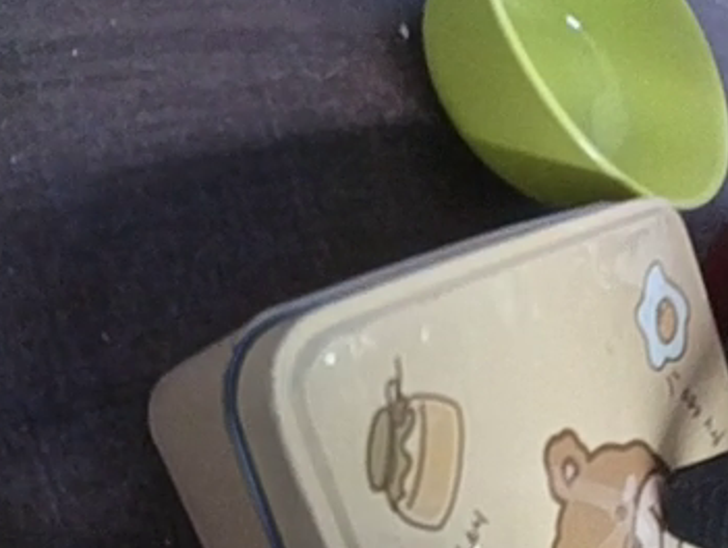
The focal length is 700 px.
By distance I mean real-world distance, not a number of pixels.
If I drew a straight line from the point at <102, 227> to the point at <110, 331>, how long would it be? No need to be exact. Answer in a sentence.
That's roughly 0.02m.
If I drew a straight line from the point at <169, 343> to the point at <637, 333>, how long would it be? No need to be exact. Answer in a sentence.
That's roughly 0.10m.
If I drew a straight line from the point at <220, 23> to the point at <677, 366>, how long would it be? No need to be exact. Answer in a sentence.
That's roughly 0.14m.
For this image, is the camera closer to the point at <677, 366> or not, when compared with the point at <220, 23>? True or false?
true
